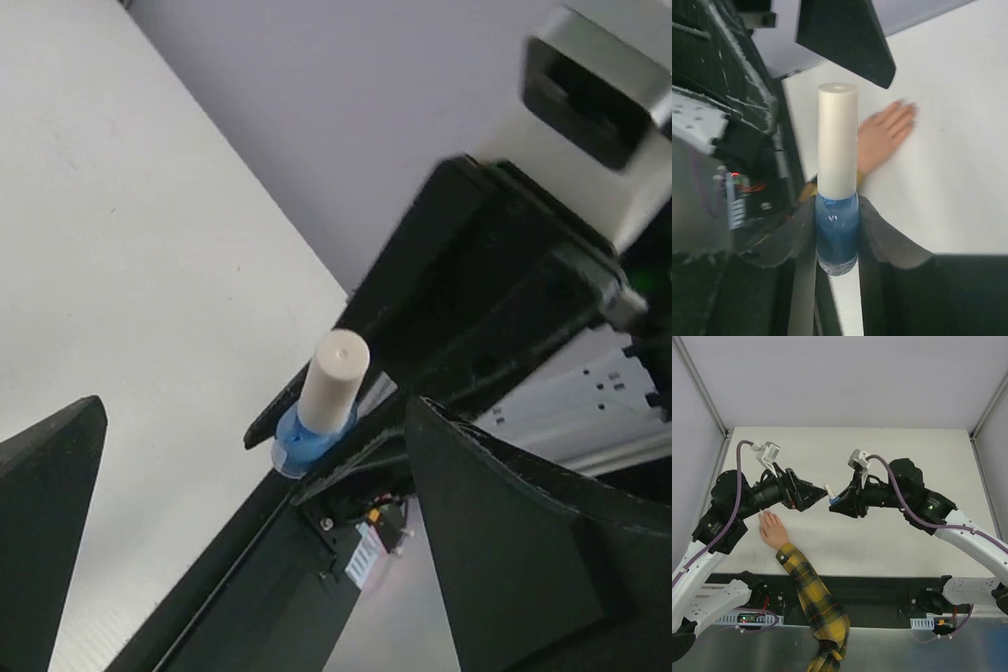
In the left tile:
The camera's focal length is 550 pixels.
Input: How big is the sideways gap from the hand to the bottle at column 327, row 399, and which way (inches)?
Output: Something like 0.8 in to the right.
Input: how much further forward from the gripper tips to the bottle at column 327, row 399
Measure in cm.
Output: Approximately 0.6 cm.
